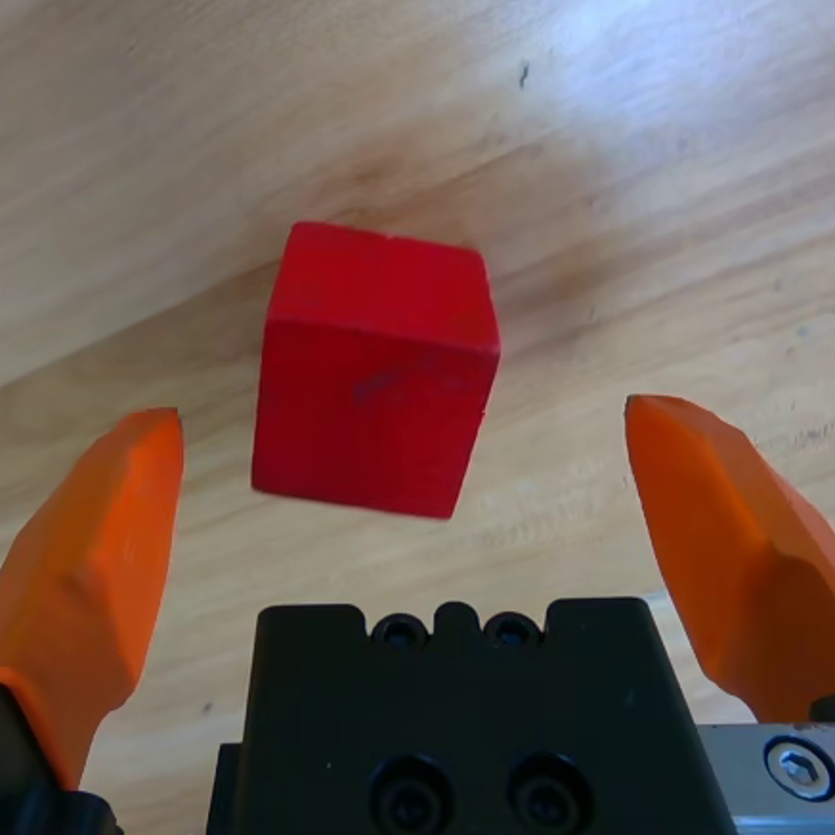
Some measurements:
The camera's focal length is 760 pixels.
- Check whether the red cube near (x=375, y=367) measures more than 6.1 centimeters from side to side. Write 1 for yes and 0 for no.
- 0
- Could you tell me how long the red cube near (x=375, y=367) is in the real world in centimeters?
- approx. 5.4 centimeters
